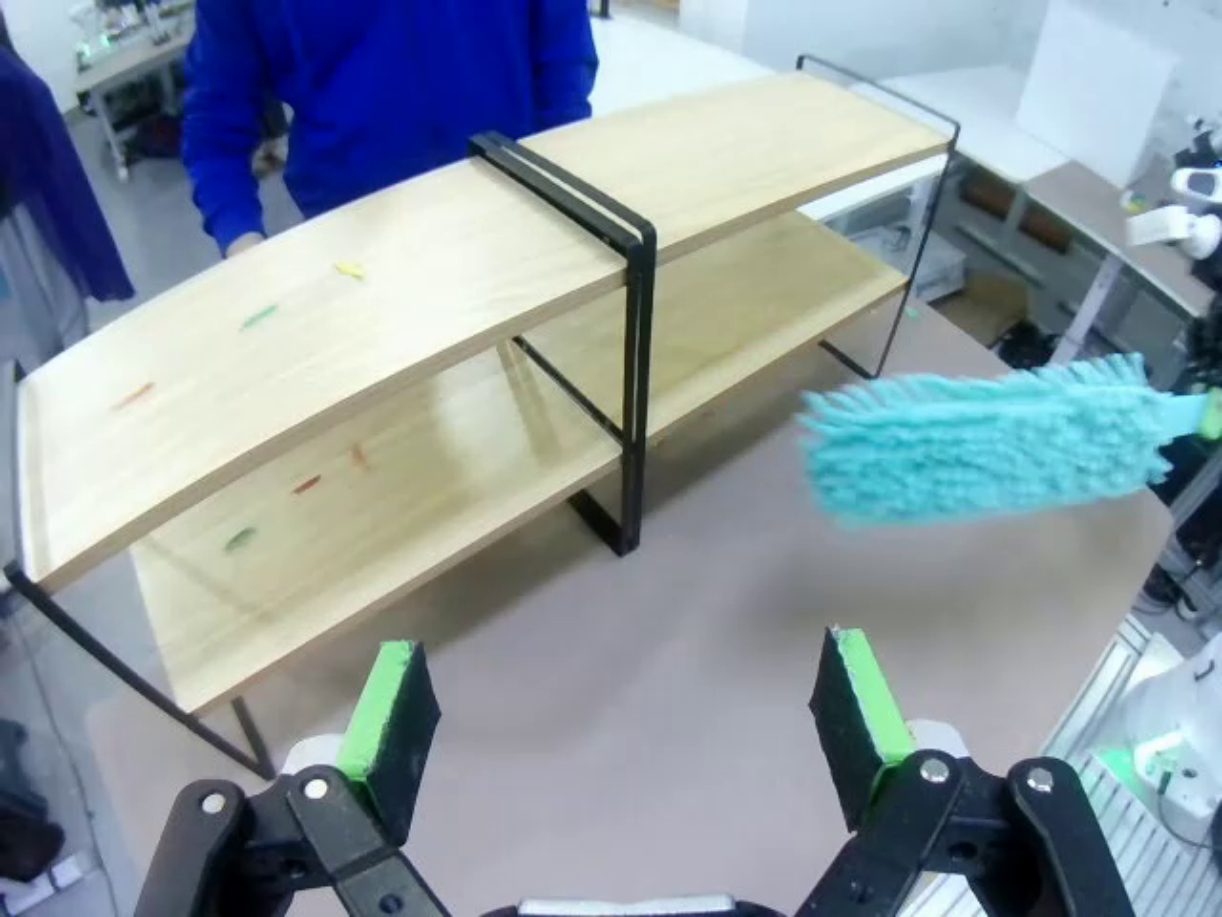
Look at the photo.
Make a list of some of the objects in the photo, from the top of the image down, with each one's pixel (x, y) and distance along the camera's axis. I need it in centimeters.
1. white board: [1095, 88]; 140.5 cm
2. cardboard box: [988, 304]; 211.8 cm

